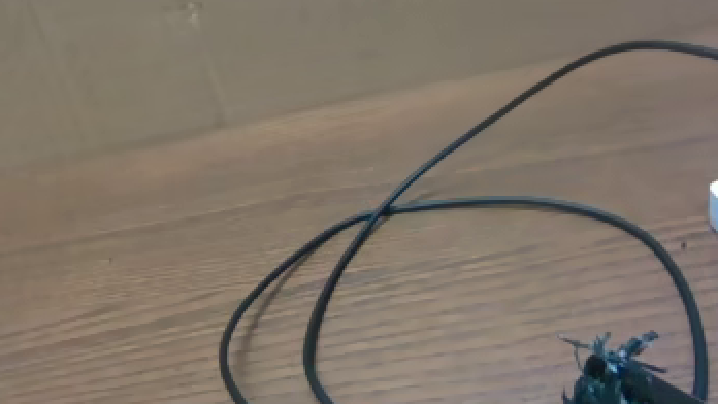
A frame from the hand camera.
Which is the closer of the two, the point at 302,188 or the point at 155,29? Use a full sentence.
Weighing the point at 302,188 against the point at 155,29 for camera distance, the nearer is the point at 302,188.
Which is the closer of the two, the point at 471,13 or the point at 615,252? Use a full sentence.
Weighing the point at 471,13 against the point at 615,252 for camera distance, the nearer is the point at 615,252.
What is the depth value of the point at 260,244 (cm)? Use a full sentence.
From where the picture was taken, the point at 260,244 is about 46.3 cm away.
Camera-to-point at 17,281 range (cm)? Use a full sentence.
Seen from the camera, the point at 17,281 lies at a depth of 48.3 cm.
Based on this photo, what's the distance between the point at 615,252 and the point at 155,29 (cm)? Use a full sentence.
Going straight from the point at 615,252 to the point at 155,29 covers 42.9 cm.
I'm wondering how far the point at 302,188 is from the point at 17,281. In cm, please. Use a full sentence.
The Euclidean distance from the point at 17,281 to the point at 302,188 measures 22.9 cm.
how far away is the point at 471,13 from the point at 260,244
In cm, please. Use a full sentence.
The distance separating the point at 260,244 and the point at 471,13 is roughly 28.6 cm.
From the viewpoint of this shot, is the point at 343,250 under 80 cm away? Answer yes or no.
yes
